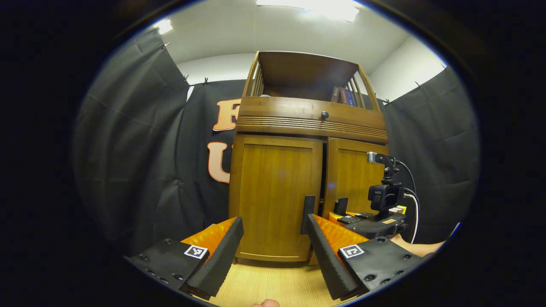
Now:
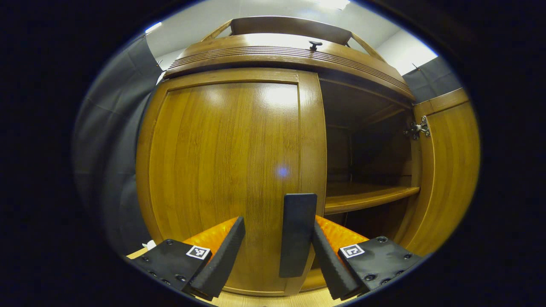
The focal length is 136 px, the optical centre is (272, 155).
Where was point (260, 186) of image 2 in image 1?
[295, 192]
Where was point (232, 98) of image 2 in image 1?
[284, 156]
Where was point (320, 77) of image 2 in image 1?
[325, 141]
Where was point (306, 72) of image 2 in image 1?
[317, 140]
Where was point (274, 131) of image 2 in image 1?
[301, 171]
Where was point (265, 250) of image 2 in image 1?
[294, 220]
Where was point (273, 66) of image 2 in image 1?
[301, 136]
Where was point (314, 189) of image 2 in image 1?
[315, 193]
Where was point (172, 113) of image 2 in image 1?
[253, 159]
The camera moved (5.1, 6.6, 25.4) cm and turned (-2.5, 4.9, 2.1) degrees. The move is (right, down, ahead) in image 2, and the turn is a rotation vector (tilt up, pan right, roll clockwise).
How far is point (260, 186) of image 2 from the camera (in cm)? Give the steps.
Same point in image 1: (295, 192)
Lens distortion: too large to triangulate
Depth by eye ≈ 14.9 cm
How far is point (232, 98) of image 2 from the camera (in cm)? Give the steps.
Same point in image 1: (284, 156)
Lens distortion: too large to triangulate
Depth by eye ≈ 15.6 cm
